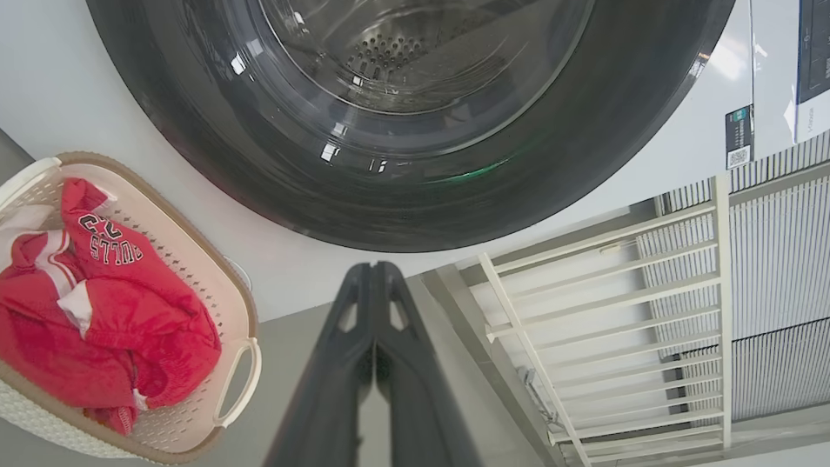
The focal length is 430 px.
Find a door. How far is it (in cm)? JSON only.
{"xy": [651, 76], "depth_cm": 33.4}
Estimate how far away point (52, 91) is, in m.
0.421
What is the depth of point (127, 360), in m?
0.420
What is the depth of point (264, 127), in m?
0.403
